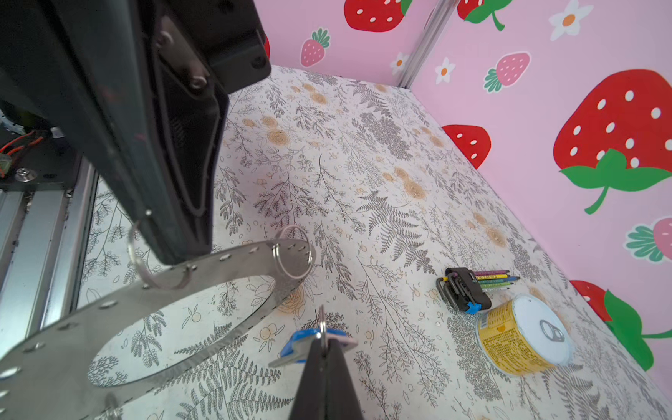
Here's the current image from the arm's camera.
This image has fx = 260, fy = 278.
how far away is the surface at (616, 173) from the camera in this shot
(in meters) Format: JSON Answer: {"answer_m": 0.465}
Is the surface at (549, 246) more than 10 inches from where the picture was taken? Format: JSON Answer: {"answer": true}
